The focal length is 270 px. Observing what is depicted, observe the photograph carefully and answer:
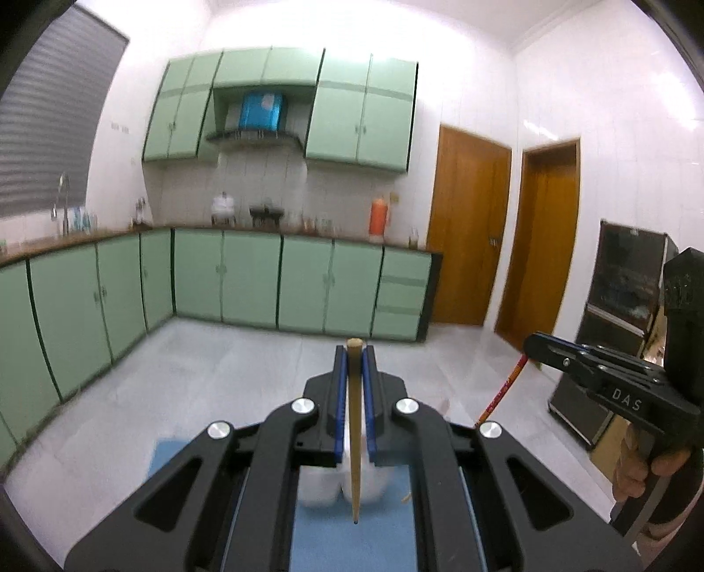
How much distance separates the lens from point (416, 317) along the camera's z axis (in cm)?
209.5

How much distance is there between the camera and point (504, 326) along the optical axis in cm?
263.3

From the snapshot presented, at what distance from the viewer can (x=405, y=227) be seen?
2459 mm

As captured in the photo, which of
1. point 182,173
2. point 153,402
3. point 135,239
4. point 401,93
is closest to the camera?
point 153,402

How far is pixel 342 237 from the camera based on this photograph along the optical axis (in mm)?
1901

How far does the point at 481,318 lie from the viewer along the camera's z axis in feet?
9.177

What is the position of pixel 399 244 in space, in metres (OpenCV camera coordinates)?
(0.338, -0.322, 1.946)

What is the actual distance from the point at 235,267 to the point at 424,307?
4.866ft

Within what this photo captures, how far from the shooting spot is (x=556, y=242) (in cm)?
195.3

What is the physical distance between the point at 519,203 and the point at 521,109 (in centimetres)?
117.5

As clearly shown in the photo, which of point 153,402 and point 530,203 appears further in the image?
point 530,203

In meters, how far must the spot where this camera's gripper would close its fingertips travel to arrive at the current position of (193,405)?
1.343

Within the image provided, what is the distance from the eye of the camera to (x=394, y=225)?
2.445 meters

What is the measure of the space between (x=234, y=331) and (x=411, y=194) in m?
1.954

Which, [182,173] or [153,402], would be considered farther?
[182,173]

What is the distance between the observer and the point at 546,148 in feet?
5.969

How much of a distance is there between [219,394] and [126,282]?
0.921 metres

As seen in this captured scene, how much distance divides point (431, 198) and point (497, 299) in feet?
4.273

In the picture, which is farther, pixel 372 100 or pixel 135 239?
pixel 372 100

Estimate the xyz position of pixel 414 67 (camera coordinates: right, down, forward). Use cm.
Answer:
(50.2, -183.0, 163.8)

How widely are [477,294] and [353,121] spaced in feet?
6.887

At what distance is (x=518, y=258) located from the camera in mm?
2453

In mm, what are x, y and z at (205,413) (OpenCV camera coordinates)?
(-701, 592, 1045)

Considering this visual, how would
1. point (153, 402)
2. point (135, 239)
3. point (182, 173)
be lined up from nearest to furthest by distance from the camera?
point (153, 402) → point (135, 239) → point (182, 173)

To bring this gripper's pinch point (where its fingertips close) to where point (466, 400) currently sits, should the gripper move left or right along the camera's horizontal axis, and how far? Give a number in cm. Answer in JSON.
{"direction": "right", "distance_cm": 68.5}

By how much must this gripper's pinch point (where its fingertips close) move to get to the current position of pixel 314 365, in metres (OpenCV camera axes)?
(-0.250, 0.459, 1.538)

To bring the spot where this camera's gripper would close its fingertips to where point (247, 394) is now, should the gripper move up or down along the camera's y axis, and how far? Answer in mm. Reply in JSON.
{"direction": "down", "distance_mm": 520}
